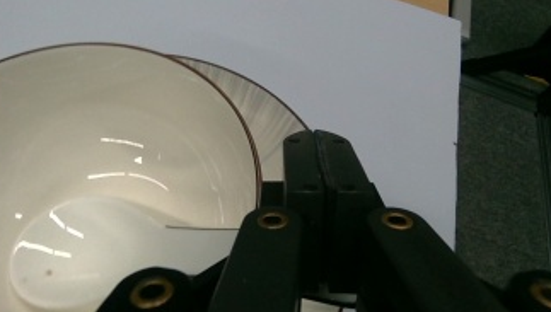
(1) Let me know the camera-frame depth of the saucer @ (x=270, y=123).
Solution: ~7.4 inches
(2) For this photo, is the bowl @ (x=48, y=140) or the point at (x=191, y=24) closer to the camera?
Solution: The bowl @ (x=48, y=140)
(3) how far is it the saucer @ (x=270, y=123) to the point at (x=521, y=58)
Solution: ~46.6 inches
